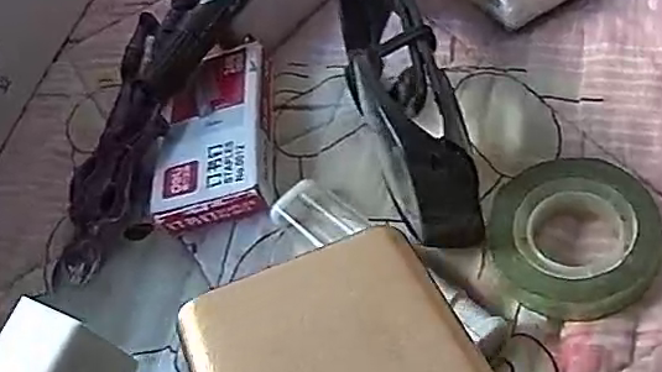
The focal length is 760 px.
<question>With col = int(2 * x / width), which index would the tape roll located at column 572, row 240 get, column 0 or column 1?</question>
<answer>Column 1</answer>
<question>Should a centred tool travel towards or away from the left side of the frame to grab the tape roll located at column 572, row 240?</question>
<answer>Away from</answer>
